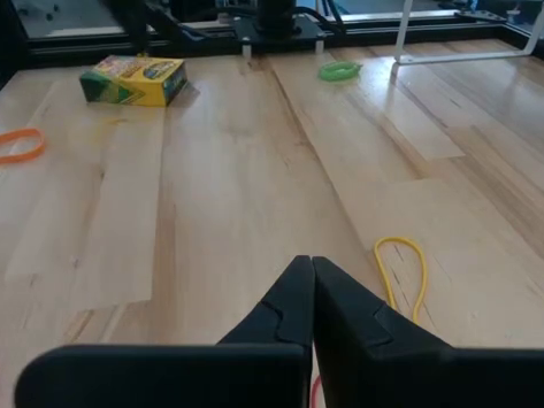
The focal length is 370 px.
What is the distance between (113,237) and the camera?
260 mm

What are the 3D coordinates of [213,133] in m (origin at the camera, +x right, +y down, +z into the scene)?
(-0.057, -0.069, 0.368)

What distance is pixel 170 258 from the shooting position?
246 millimetres

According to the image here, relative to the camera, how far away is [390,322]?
65 mm

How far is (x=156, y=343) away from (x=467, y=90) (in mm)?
442

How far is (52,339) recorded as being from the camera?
20.1 cm

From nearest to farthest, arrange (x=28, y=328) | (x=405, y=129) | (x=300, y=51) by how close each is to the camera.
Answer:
(x=28, y=328), (x=405, y=129), (x=300, y=51)

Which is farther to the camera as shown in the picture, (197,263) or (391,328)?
(197,263)

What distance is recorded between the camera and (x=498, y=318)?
20.6 cm

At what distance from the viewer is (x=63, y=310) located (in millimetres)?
215

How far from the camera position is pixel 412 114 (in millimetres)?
397

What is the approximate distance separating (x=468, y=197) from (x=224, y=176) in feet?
0.648

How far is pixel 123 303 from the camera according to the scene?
0.717 feet

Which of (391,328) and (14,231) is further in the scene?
(14,231)

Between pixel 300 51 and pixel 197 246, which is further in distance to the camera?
pixel 300 51

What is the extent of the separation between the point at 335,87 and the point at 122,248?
12.45 inches

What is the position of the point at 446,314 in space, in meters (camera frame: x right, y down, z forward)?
(0.100, 0.063, 0.209)

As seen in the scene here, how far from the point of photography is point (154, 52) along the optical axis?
1.726 feet

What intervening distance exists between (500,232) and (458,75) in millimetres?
302

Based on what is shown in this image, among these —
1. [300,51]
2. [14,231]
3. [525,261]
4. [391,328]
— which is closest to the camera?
[391,328]

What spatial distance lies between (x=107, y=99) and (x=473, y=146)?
0.388 meters

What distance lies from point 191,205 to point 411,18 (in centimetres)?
54.0

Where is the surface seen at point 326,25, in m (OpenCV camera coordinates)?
(0.083, -0.272, 0.564)
